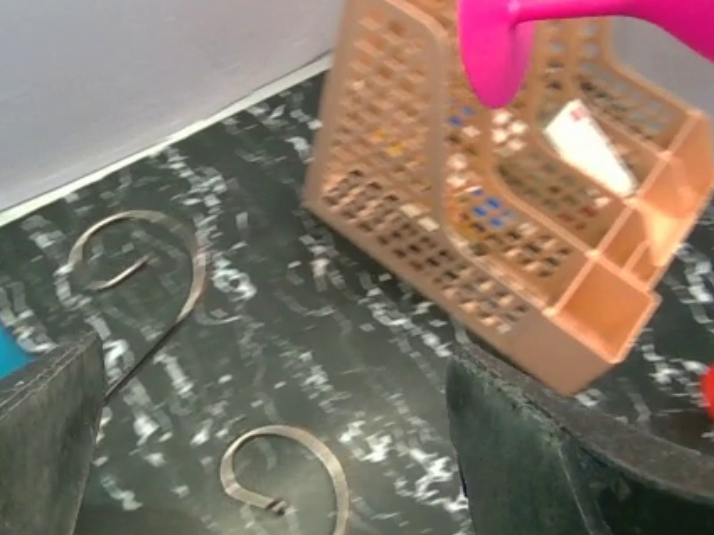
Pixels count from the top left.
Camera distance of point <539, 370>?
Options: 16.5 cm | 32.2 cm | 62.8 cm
62.8 cm
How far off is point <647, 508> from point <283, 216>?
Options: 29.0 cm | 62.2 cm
62.2 cm
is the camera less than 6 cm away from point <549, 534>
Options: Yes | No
No
